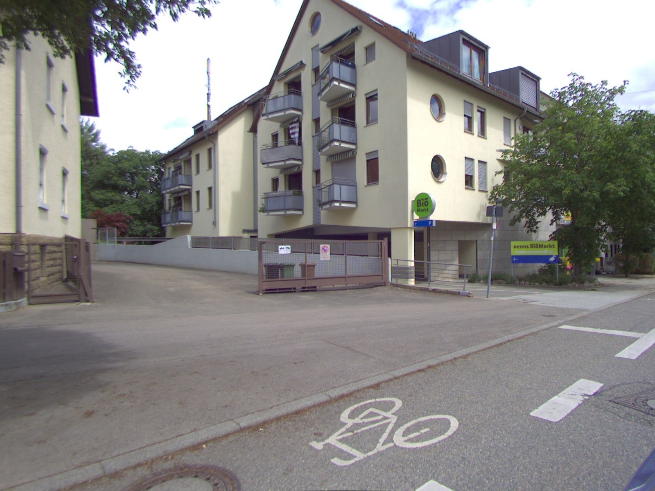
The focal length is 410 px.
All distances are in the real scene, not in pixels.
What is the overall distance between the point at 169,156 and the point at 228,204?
1156 centimetres

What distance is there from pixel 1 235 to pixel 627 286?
22302 mm

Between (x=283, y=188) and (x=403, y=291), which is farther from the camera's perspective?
(x=283, y=188)

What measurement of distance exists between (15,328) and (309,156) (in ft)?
55.9

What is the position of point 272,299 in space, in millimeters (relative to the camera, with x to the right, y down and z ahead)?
(-1540, 1474, 11595)

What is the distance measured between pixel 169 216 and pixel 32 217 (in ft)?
77.2

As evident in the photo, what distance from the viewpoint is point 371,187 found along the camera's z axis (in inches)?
746

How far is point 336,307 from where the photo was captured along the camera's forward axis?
1050 cm

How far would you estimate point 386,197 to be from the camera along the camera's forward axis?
59.8ft

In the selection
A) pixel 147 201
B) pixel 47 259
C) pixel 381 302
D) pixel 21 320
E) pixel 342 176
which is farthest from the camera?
pixel 147 201

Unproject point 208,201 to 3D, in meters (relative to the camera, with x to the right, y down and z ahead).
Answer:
(-8.69, -3.16, 30.29)

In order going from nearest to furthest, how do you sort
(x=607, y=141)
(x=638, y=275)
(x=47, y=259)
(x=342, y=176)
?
(x=47, y=259), (x=607, y=141), (x=342, y=176), (x=638, y=275)

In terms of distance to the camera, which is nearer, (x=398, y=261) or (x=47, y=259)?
(x=47, y=259)

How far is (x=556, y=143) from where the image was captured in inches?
688

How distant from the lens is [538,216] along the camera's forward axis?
22948mm

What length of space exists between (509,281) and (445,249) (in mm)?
3503

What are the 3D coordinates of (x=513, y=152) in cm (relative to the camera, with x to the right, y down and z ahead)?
(1057, -508, 2246)

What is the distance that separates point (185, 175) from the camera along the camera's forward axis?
32256 millimetres

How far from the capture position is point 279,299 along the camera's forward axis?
11.7 meters

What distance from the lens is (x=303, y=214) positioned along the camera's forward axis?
23295mm

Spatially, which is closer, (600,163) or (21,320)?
(21,320)

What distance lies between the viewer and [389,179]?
1807 centimetres

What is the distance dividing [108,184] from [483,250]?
32.4m
